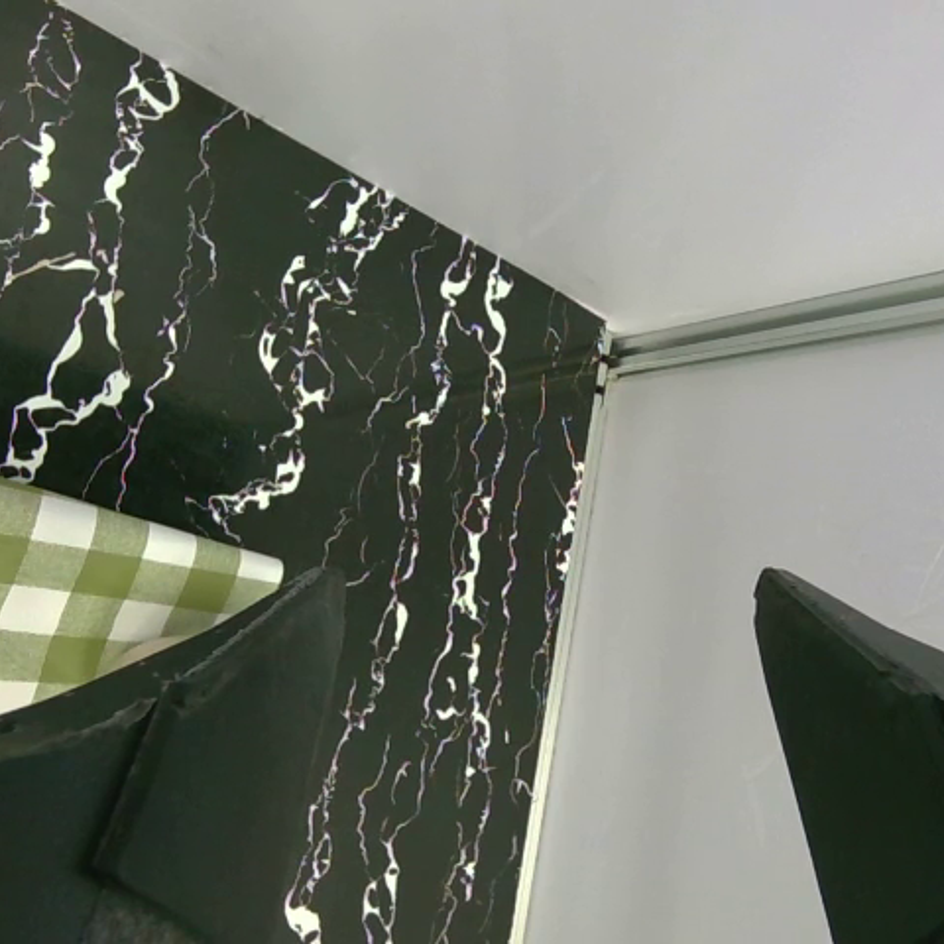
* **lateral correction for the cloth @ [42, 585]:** left by 245 millimeters
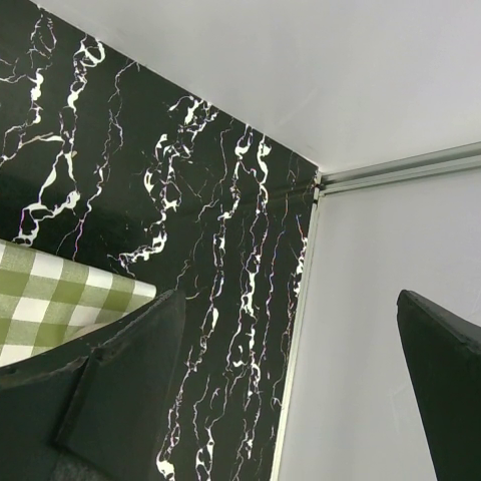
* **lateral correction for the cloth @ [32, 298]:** left by 249 millimeters
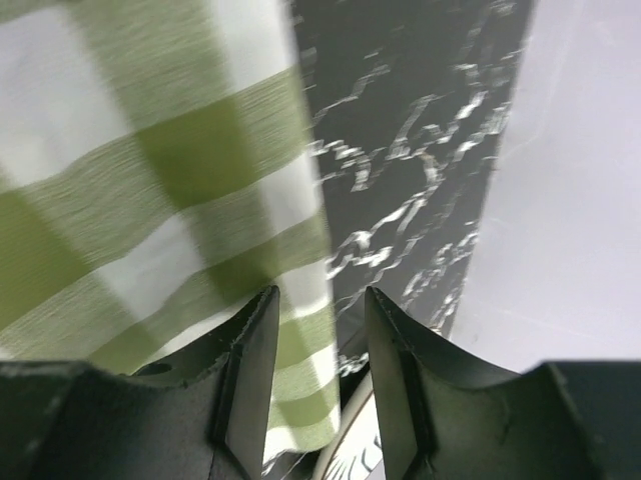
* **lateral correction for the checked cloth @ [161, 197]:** left by 43 millimeters
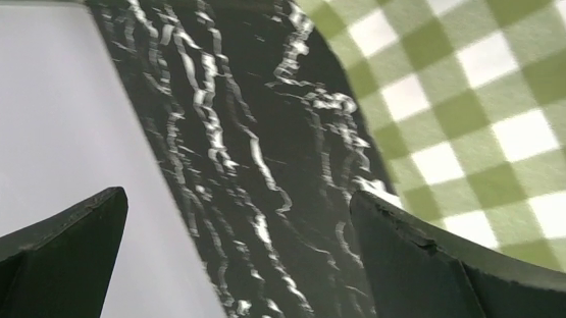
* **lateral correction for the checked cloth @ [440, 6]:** right by 116 millimeters
